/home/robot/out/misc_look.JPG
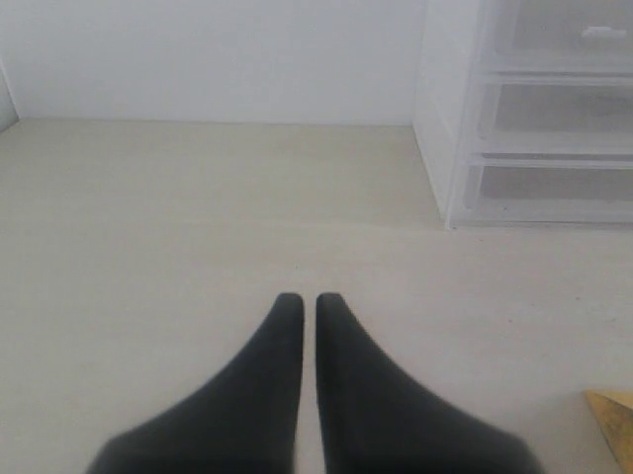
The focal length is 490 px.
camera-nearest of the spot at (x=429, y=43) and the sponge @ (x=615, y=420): sponge @ (x=615, y=420)
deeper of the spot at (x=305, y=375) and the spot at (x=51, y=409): spot at (x=51, y=409)
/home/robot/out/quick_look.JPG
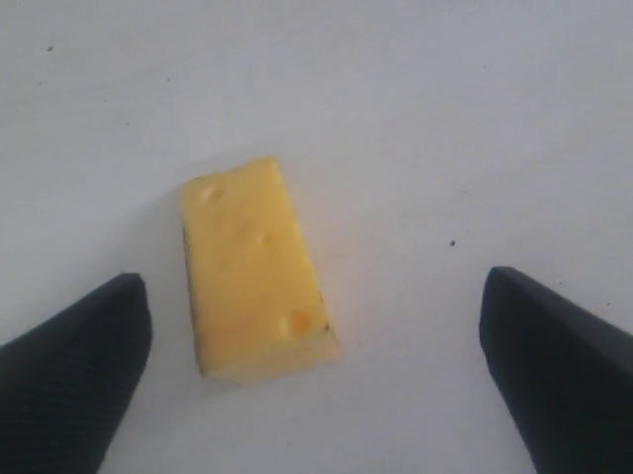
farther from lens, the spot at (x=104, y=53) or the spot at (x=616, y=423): spot at (x=104, y=53)
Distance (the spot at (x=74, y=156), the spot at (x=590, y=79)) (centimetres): 18
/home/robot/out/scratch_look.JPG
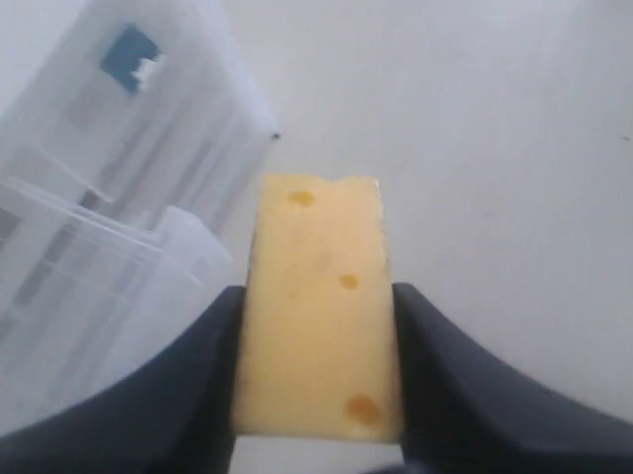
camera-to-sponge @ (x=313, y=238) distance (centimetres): 12
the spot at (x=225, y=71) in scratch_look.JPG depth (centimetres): 42
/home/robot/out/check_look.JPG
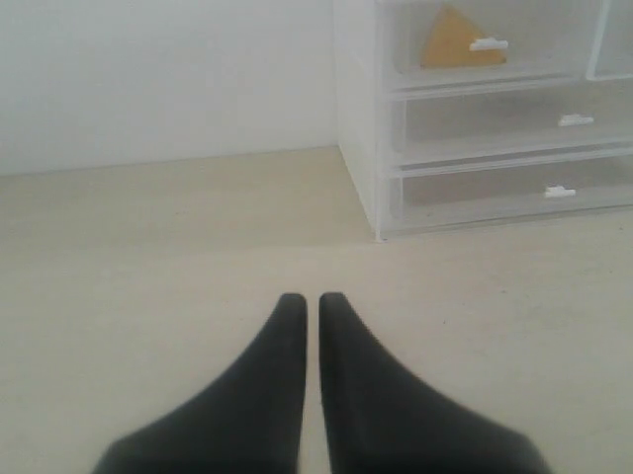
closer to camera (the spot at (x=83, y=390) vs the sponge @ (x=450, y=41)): spot at (x=83, y=390)
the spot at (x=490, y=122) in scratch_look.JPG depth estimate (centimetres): 47
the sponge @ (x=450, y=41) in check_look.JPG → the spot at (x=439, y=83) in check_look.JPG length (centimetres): 3
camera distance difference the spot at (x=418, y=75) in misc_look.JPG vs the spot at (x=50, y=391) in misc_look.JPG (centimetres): 31
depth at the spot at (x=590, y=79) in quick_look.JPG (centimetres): 17
